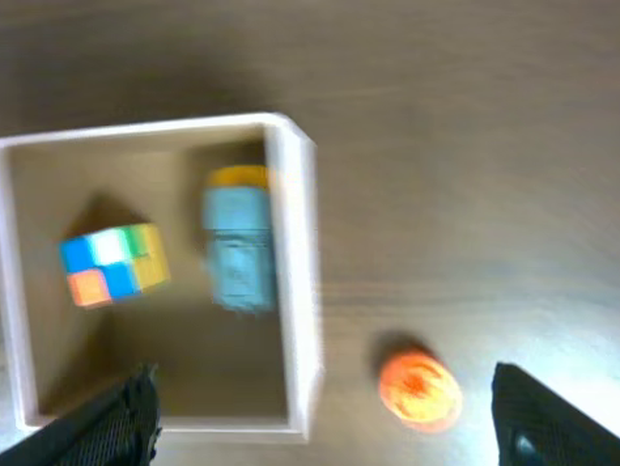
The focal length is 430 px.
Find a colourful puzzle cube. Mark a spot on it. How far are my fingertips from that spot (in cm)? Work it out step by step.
Where the fingertips would meet: pixel (313, 390), depth ≈ 9.5 cm
Colourful puzzle cube: pixel (113, 259), depth ≈ 30.8 cm
Forward = object depth - fingertip depth = 30.8 - 9.5 = 21.3 cm
Right of the fingertips ≈ -14.6 cm
Down from the fingertips ≈ -1.6 cm
Straight-line distance = √(forward² + right² + down²) = √(21.3² + (-14.6)² + (-1.6)²) = 25.9 cm
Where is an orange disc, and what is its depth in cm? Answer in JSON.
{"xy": [420, 393], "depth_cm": 31.5}
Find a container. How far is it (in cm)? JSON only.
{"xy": [118, 176], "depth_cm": 35.5}
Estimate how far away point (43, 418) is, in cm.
27.8
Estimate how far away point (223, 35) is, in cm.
33.8
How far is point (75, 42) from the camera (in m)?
0.354
